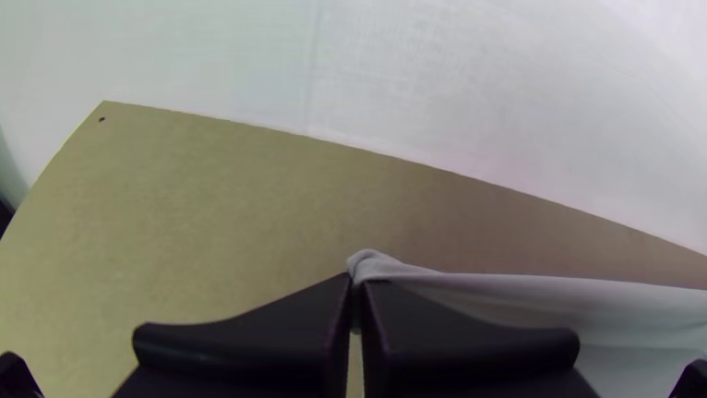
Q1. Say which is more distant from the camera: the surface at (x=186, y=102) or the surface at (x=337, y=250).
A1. The surface at (x=186, y=102)

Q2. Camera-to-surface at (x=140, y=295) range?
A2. 145 mm

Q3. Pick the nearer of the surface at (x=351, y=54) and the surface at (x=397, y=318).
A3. The surface at (x=397, y=318)

